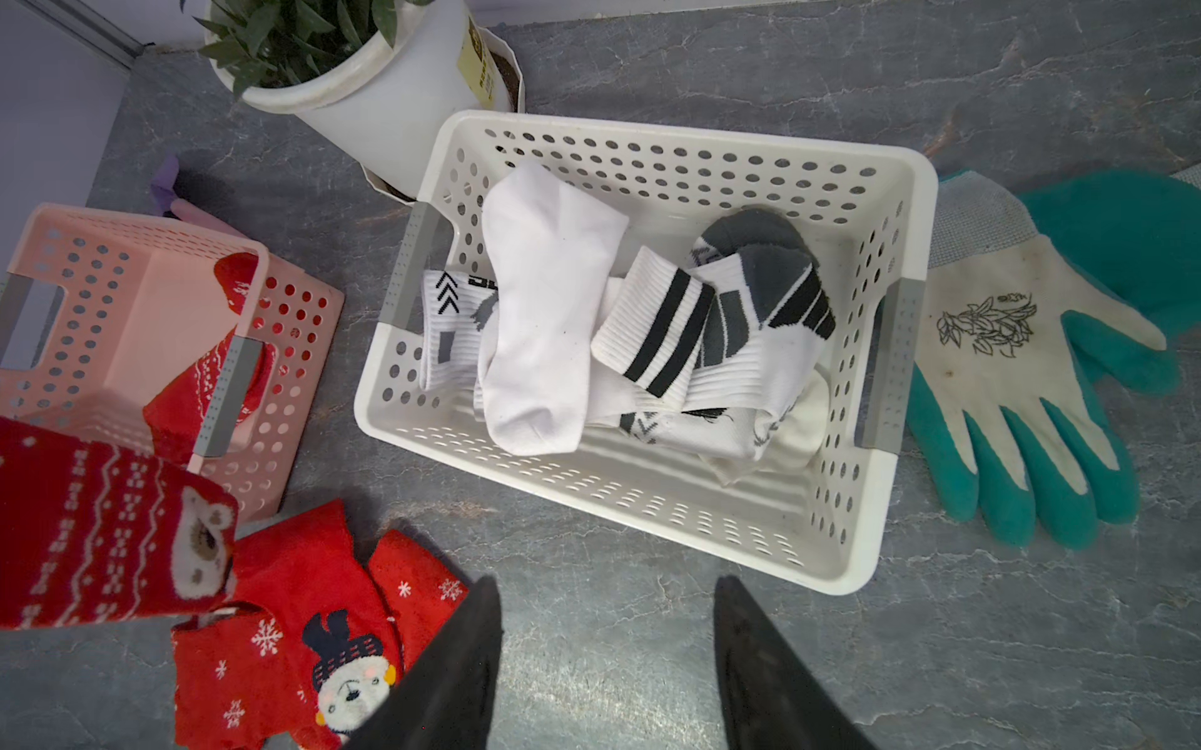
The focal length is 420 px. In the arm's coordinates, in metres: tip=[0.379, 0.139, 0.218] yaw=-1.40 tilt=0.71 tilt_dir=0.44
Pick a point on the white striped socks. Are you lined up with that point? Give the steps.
White striped socks: at (653, 328)
Going straight down, the gripper lands at: (659, 528)
Error right in the image ≈ -0.002 m
Error up in the image ≈ 0.100 m
Image right, in the arm's axes = (cos(yaw), sin(yaw)) = (cos(-1.40), sin(-1.40)) = (0.170, -0.985)
Image up, in the arm's axes = (-sin(yaw), cos(yaw)) = (0.985, 0.170)
Move = error right * image right + error up * image up = -0.002 * (0.170, -0.985) + 0.100 * (0.985, 0.170) = (0.098, 0.019) m
Goal = tip + move = (0.379, 0.139) + (0.098, 0.019) = (0.477, 0.158) m
Length of the move = sqrt(0.098^2 + 0.019^2) = 0.100 m
Lined up (within 0.02 m)? 0.100 >= 0.02, so no
